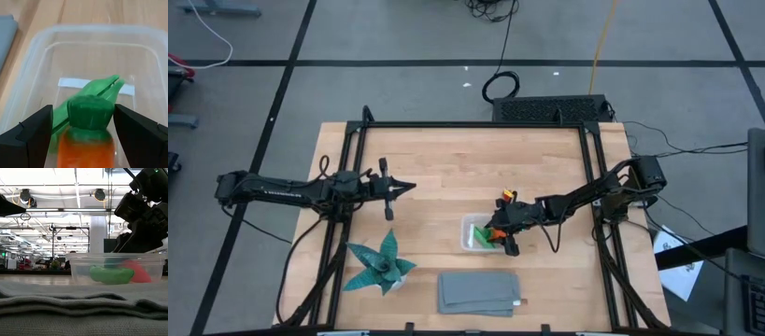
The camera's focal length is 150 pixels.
Distance from the fingertips to the carrot at x=85, y=139: 2.1 centimetres.
